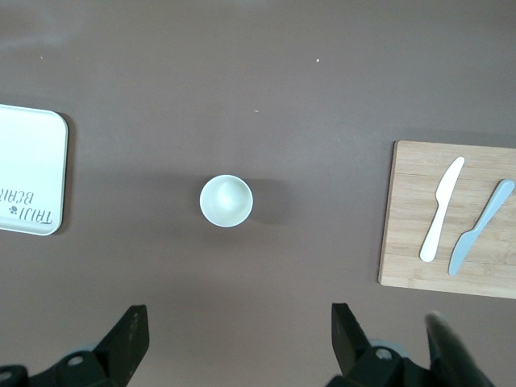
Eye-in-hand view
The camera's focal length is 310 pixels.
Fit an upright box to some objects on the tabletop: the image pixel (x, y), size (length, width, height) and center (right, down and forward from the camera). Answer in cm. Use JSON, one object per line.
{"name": "white cup", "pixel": [226, 201], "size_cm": [7.6, 7.3, 6.0], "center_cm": [-4.8, 1.0, 50.5]}

